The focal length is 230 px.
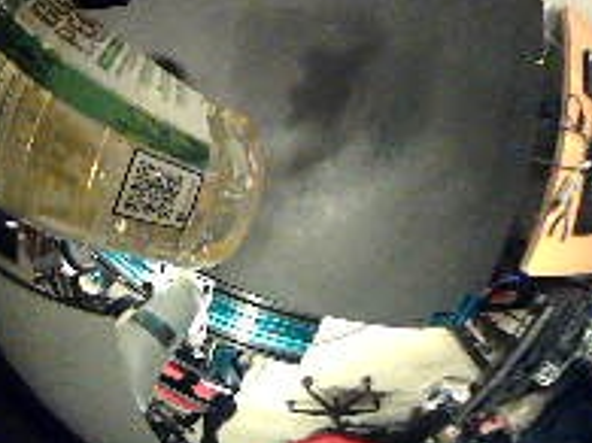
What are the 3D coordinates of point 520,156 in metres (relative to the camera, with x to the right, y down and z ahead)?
(0.403, -0.074, 0.290)

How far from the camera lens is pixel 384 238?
35.3 cm

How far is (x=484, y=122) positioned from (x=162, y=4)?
2.089 ft

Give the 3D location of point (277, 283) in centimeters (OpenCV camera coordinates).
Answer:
(-3.0, 10.1, 39.3)

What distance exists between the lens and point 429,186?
0.32 m

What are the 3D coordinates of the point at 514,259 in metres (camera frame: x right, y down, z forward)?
(0.788, 0.244, 0.681)

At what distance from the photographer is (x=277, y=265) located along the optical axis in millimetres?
384

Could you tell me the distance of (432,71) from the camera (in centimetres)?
26.5

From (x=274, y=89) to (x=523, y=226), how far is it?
92.4cm

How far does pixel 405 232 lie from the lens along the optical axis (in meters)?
0.35

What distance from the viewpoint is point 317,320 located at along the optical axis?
1.812ft

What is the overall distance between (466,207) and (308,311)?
0.31 m

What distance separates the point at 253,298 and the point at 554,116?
3.051 ft

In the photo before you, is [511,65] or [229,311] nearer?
[511,65]

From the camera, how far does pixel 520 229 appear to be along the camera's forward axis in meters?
0.63

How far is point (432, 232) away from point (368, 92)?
0.808ft

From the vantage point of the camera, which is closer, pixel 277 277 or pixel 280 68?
pixel 280 68

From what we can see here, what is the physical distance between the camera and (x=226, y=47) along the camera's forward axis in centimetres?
29.0

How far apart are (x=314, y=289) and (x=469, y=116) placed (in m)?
0.38

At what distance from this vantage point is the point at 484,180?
1.020 feet

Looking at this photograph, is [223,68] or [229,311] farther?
[229,311]
